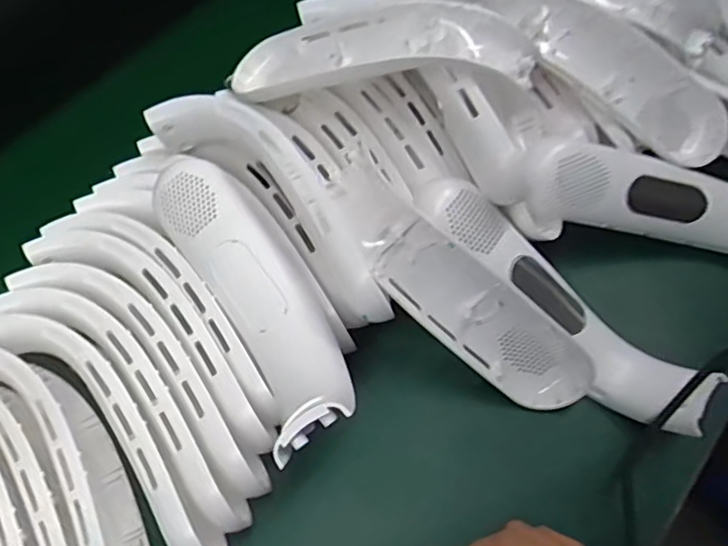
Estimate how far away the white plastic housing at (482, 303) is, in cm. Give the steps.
Edges: (390, 242), (578, 401)
Actual size ≈ 14.4 cm
Apparent size = √((578 − 390)² + (401 − 242)²) = 246 px
Focal length ≈ 610 px
Distance = focal length × actual size / apparent size = 610 × 14.4 / 246 = 35.7 cm
